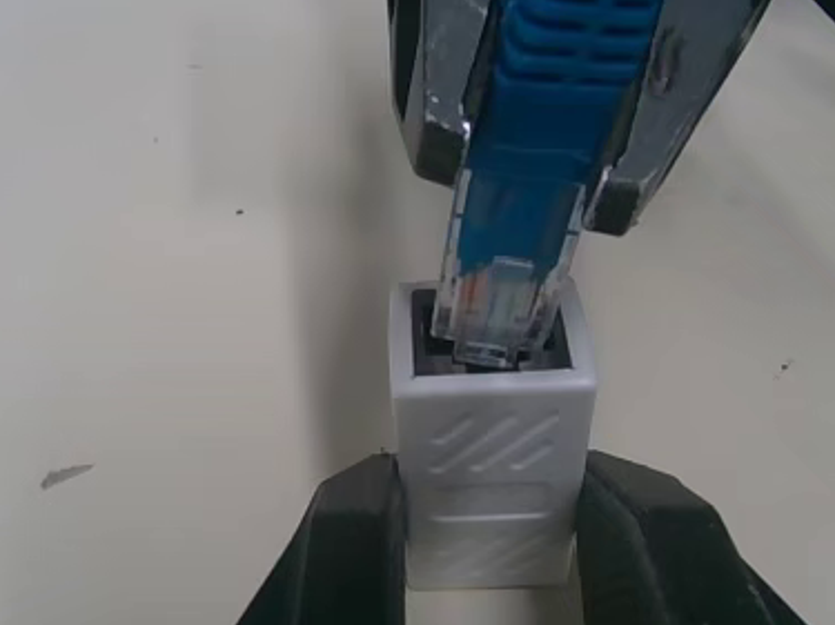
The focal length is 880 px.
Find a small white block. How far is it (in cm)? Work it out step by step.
Location: (493, 443)
Opposite edges: (398, 437), (589, 434)
Span in the image = √((589 − 398)² + (437 − 434)²) = 191 px
Physical span ≈ 1.9 cm
Distance = focal length × physical span ÷ span in the image = 880 × 1.9 ÷ 191 = 8.8 cm
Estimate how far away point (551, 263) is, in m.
0.081
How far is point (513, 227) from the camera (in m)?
0.078
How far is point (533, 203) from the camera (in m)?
0.076
